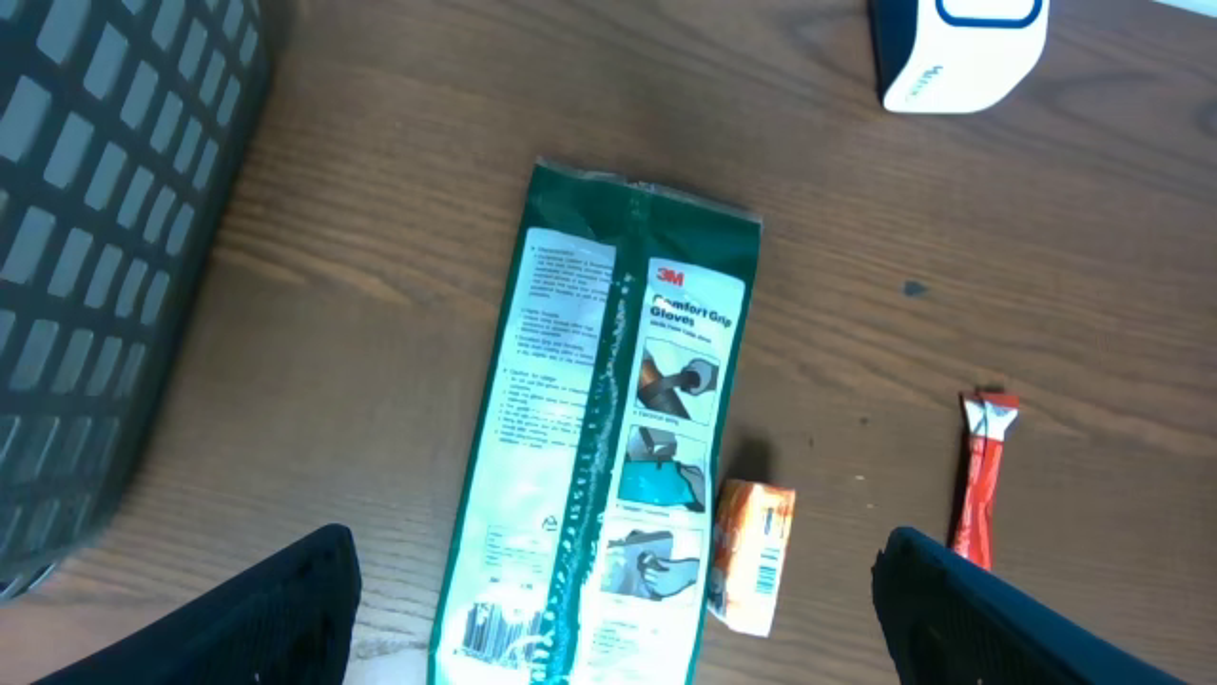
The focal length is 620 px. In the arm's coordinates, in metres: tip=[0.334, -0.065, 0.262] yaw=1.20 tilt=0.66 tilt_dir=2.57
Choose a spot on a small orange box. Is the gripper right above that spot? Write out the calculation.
Small orange box: pixel (753, 520)
Spot straight below the gripper: (542, 490)
Gap right in the image ≈ 0.109 m
Gap up in the image ≈ -0.015 m
Image right, in the arm's axes = (cos(yaw), sin(yaw)) = (cos(1.20), sin(1.20)) = (0.362, 0.932)
Image up, in the arm's axes = (-sin(yaw), cos(yaw)) = (-0.932, 0.362)
Move = gap right × image right + gap up × image up = 0.109 × (0.362, 0.932) + (-0.015) × (-0.932, 0.362) = (0.053, 0.096) m
New position = tip + move = (0.334, -0.065) + (0.053, 0.096) = (0.387, 0.031) m
Length of the move = √(0.053² + 0.096²) = 0.110 m
Lined up (within 0.02 m)? 0.110 ≥ 0.02, so no
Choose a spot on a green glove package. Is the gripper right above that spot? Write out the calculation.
Green glove package: pixel (573, 596)
Spot straight below the gripper: (542, 490)
Gap right in the image ≈ 0.017 m
Gap up in the image ≈ -0.052 m
Image right, in the arm's axes = (cos(yaw), sin(yaw)) = (cos(1.20), sin(1.20)) = (0.362, 0.932)
Image up, in the arm's axes = (-sin(yaw), cos(yaw)) = (-0.932, 0.362)
Move = gap right × image right + gap up × image up = 0.017 × (0.362, 0.932) + (-0.052) × (-0.932, 0.362) = (0.055, -0.003) m
New position = tip + move = (0.334, -0.065) + (0.055, -0.003) = (0.389, -0.068) m
Length of the move = √(0.055² + (-0.003)²) = 0.055 m
Lined up (within 0.02 m)? 0.055 ≥ 0.02, so no
